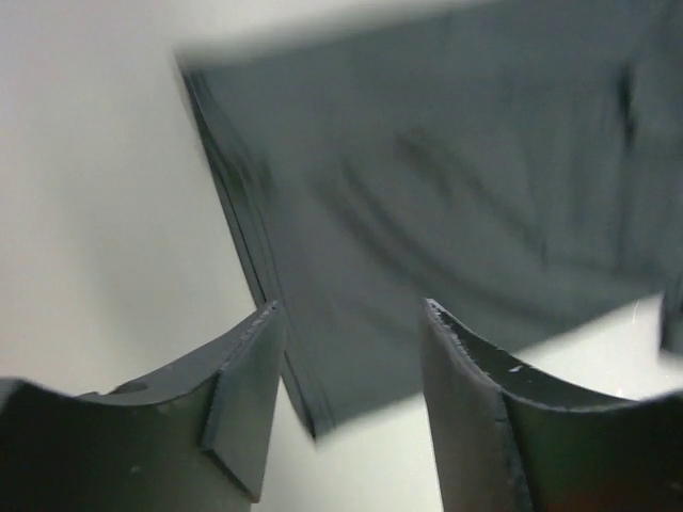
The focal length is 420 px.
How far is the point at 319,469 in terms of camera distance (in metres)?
0.345

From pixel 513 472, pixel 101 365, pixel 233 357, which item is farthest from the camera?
pixel 101 365

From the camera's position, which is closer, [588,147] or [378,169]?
[378,169]

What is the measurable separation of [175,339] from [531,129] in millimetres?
359

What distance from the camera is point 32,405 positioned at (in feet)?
0.123

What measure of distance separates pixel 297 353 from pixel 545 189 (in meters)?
0.271

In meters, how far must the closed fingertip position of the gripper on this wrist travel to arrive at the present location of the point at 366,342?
0.210

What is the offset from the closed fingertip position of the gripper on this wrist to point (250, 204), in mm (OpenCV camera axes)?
(-77, -60, 178)

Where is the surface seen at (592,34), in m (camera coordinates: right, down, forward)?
(0.235, -0.213, 0.394)

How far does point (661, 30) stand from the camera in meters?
0.410

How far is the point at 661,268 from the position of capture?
1.367ft

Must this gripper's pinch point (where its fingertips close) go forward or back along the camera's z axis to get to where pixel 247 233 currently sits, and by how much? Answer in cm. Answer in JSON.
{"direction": "forward", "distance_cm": 18.0}

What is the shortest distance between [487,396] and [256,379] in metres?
0.058

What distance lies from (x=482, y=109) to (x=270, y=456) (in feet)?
1.143

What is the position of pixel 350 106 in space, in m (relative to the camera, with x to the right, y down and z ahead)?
(0.003, -0.125, 0.345)

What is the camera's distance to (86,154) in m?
0.305

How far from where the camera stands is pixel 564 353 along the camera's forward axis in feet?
1.294

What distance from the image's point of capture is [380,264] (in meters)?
0.352

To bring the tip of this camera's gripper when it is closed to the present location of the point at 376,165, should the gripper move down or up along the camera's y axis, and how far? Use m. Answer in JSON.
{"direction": "up", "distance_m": 0.095}

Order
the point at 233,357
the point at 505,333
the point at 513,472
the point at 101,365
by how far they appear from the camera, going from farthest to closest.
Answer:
the point at 505,333, the point at 101,365, the point at 233,357, the point at 513,472

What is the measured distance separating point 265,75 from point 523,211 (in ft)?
0.836

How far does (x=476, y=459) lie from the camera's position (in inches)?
3.02

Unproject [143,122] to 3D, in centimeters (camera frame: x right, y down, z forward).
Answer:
(-15.4, -10.2, 31.3)

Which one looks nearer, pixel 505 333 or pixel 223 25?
pixel 223 25

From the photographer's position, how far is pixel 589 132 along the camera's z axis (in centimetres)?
39.5

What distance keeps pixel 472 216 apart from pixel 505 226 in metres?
0.035

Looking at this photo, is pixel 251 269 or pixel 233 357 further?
pixel 251 269
